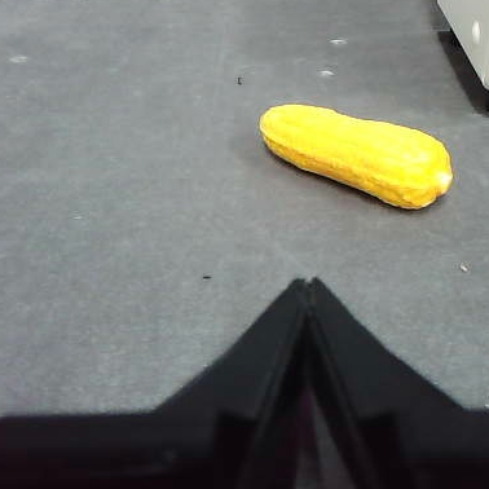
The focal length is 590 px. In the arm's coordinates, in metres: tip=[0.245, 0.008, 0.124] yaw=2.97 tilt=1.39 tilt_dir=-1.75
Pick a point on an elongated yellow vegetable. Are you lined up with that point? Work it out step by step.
Elongated yellow vegetable: pixel (357, 154)
Where the gripper would land if lowered vertically: below the picture
Offset right in the picture ~ 0.029 m
Offset up in the picture ~ 0.208 m
Picture right, in the arm's axes = (cos(yaw), sin(yaw)) = (cos(2.97), sin(2.97)) = (-0.985, 0.171)
Picture up, in the arm's axes = (-sin(yaw), cos(yaw)) = (-0.171, -0.985)
Move = offset right * picture right + offset up * picture up = 0.029 * (-0.985, 0.171) + 0.208 * (-0.171, -0.985) = (-0.064, -0.200) m
Goal = tip + move = (0.245, 0.008) + (-0.064, -0.200) = (0.181, -0.192) m
Length of the move = sqrt((-0.064)**2 + (-0.200)**2) = 0.210 m
Lined up (within 0.02 m)? 0.210 >= 0.02, so no
